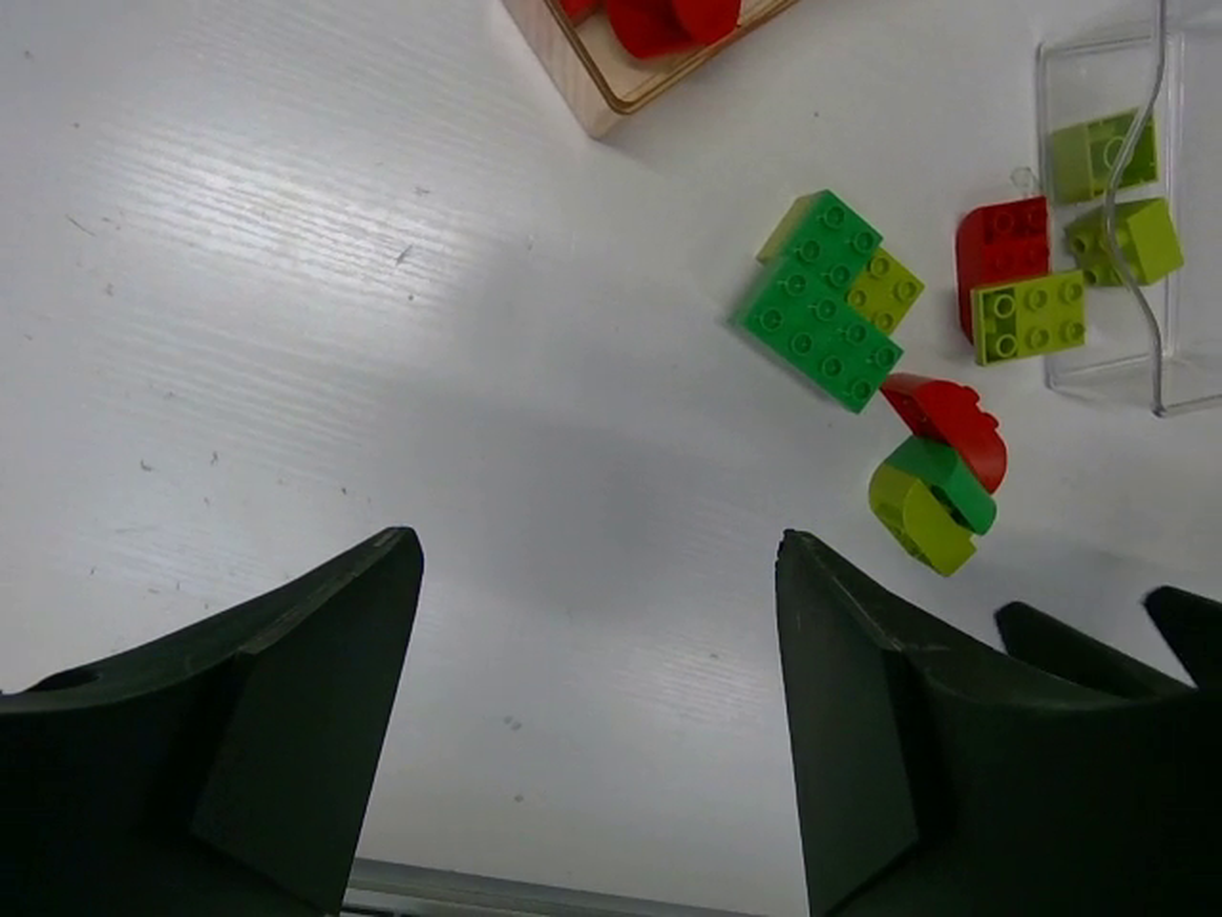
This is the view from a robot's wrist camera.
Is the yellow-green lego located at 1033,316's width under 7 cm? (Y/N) Y.
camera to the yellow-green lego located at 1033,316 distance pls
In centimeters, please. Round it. Approximately 31 cm.
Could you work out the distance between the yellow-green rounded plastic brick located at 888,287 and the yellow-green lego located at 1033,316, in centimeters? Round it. Approximately 6 cm.
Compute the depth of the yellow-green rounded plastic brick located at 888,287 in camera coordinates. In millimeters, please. Approximately 312 mm.
